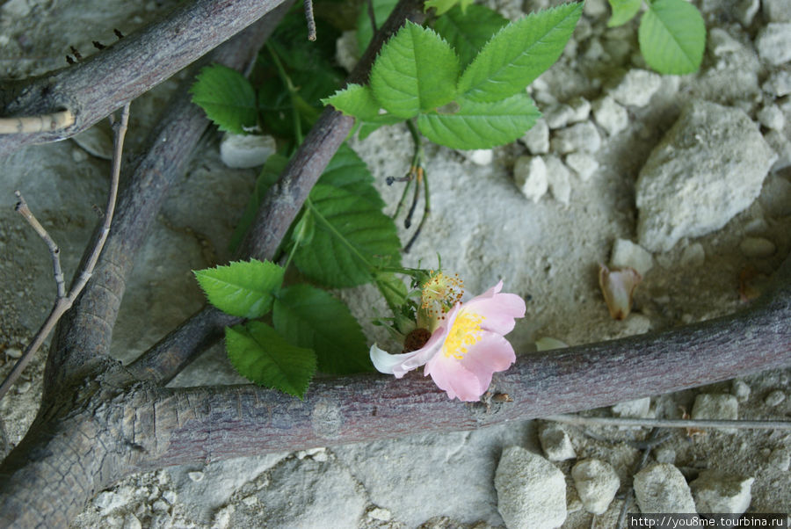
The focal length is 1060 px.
Physically, the white rock at column 700, row 175 is about 0.053 m in length.
The physical width of the white rock at column 700, row 175 comes out to 0.034 m.
If the flower center and the green leaf at column 481, row 123 were placed side by side, the bigger would be the green leaf.
Of the white rock at column 700, row 175 and the flower center, nearest the camera position is the flower center.
